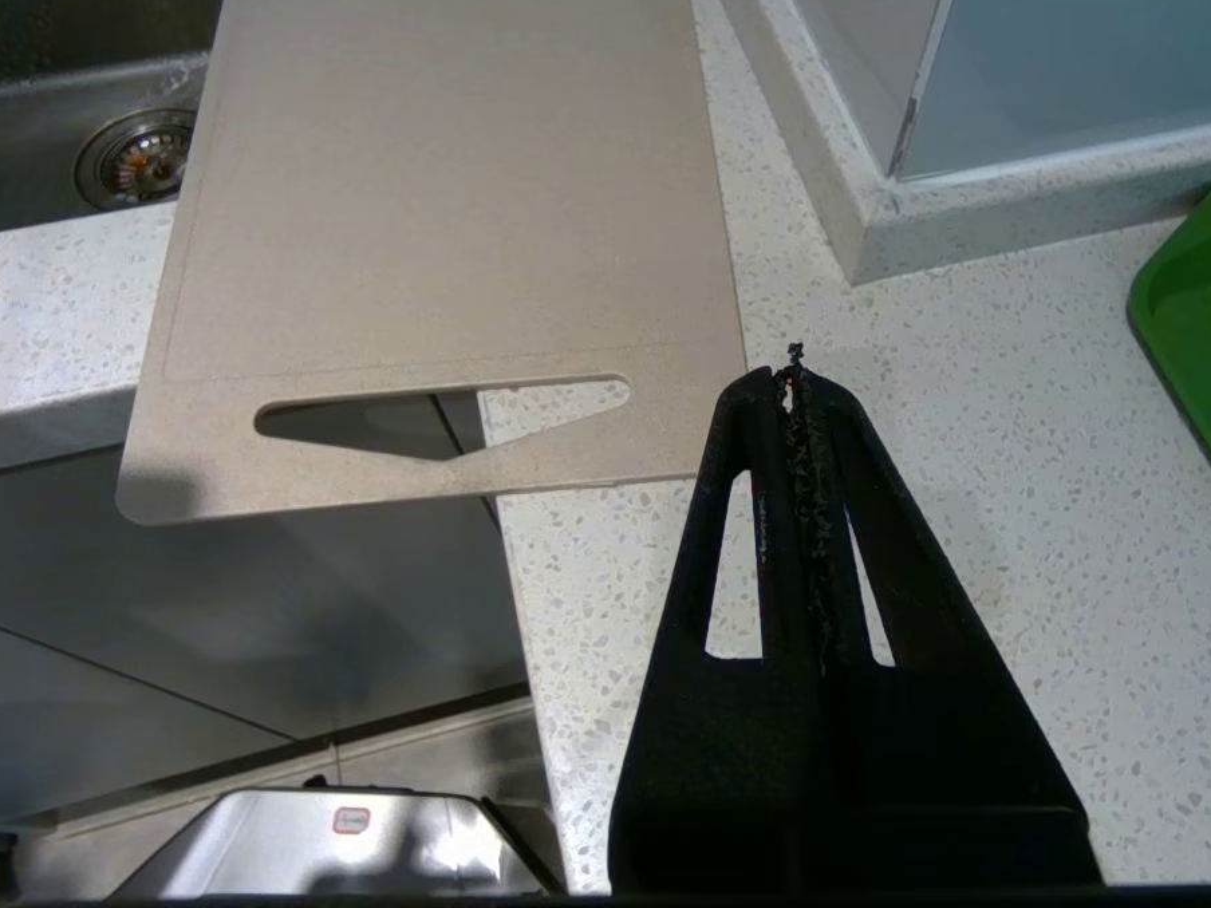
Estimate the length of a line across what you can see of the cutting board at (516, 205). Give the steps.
True size ~ 24.9 cm
Opposite edges: (173, 236), (717, 188)
Size in pixels = sqrt((717 - 173)**2 + (236 - 188)**2) = 546 px
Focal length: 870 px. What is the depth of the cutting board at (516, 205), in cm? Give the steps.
Distance from the camera = focal length * true size / size in pixels = 870 * 24.9 / 546 = 39.7 cm
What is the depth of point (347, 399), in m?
0.348
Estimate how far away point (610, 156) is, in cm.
42.0
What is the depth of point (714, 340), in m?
0.367
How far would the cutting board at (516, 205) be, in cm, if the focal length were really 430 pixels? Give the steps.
Distance from the camera = focal length * true size / size in pixels = 430 * 24.9 / 546 = 19.6 cm
